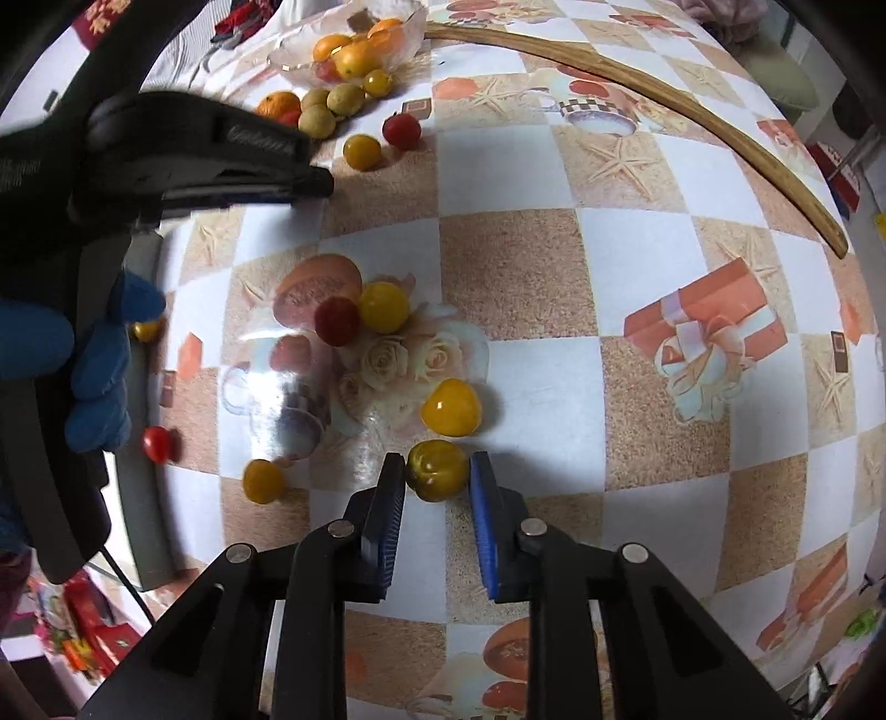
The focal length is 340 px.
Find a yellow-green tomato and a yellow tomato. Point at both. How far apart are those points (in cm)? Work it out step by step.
Yellow-green tomato: at (437, 471), depth ≈ 11.2 cm
Yellow tomato: at (451, 406), depth ≈ 12.1 cm
Offset in the image plane ≈ 2.2 cm
Depth offset = 12.1 - 11.2 = 0.9 cm
Straight-line distance = √(offset in the image plane² + depth offset²) = √(2.2² + 0.9²) = 2.4 cm
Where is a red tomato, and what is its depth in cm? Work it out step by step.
Location: (338, 320)
Edge pixels: (337, 297), (337, 347)
Apparent span = 347 - 297 = 50 px
Real span ≈ 2.2 cm
Distance from the camera = focal length × real span / apparent span = 340 × 2.2 / 50 = 15.0 cm
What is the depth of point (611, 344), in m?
0.13
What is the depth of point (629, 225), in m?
0.13
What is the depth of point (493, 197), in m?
0.15
